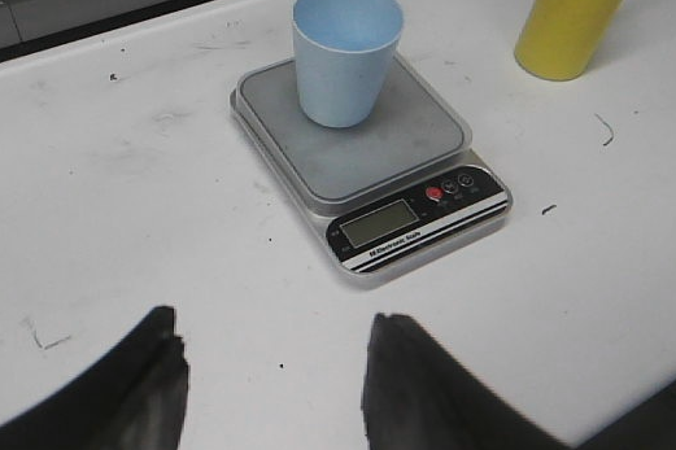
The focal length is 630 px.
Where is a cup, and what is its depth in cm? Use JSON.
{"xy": [345, 22], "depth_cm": 45.8}
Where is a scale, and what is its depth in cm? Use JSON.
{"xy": [395, 191], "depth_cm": 46.3}
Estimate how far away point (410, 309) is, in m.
0.431
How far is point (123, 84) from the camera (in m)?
0.550
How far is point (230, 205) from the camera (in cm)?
47.7
